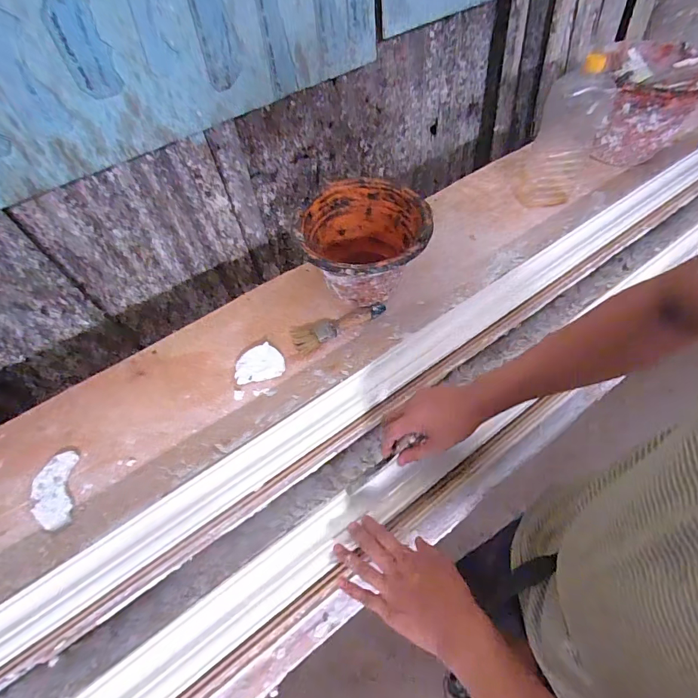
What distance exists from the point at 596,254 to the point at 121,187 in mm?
1122

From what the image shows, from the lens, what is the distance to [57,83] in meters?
0.771

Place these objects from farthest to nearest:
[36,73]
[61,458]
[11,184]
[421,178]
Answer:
1. [421,178]
2. [11,184]
3. [36,73]
4. [61,458]

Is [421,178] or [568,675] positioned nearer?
[568,675]

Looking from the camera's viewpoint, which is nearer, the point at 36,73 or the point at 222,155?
the point at 36,73

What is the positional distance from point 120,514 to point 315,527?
1.032ft

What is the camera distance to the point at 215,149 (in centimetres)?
106.2

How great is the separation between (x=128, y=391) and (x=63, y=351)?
2.223ft

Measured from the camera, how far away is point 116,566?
20.64 inches

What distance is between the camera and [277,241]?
1.417m

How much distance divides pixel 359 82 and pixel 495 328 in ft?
3.009

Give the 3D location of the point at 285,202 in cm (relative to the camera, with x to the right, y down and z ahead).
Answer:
(-20.9, -48.2, 133.0)

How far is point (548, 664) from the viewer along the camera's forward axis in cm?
49.2

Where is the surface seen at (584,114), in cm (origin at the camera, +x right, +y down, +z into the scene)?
(47.6, -47.3, 81.7)

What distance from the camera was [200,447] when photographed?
0.684 m

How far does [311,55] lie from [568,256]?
2.649 ft

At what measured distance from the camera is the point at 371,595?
46.9cm

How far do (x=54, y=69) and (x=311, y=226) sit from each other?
0.549 meters

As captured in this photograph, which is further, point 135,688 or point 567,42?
point 567,42

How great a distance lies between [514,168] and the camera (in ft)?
3.557

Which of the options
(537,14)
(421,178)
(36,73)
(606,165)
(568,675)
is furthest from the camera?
(421,178)

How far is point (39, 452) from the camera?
687 millimetres

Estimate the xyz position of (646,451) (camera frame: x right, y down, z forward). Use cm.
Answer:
(26.3, 9.1, 35.8)
